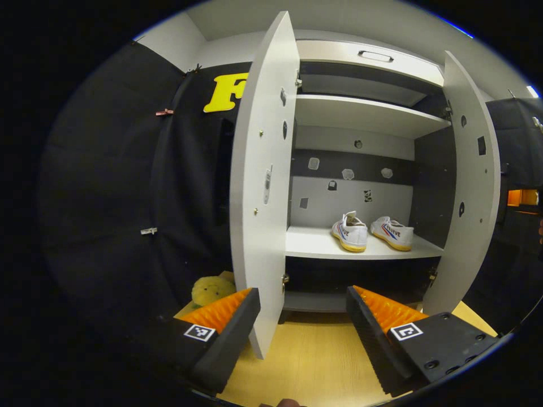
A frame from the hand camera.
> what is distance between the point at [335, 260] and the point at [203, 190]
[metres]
Best guess: 0.705 m.
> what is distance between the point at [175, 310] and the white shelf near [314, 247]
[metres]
Best guess: 1.058 m.
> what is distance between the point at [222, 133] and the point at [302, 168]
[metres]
Best guess: 0.456 m.
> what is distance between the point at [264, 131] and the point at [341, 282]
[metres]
Best guess: 0.595 m.
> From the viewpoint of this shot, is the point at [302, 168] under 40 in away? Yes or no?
Yes
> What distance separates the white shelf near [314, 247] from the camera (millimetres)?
It's 454 mm away.
